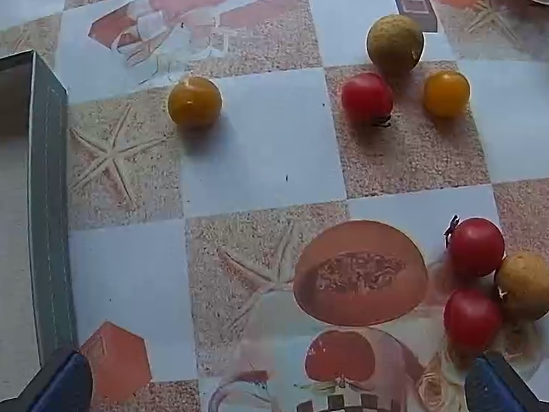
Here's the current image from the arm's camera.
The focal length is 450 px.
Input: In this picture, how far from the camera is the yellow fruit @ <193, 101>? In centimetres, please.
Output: 17.6 centimetres.
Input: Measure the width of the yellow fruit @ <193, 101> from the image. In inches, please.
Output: 0.9 inches.
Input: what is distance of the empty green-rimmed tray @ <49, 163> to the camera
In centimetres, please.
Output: 17.1 centimetres.
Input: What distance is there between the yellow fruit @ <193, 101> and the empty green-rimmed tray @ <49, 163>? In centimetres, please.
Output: 6.7 centimetres.
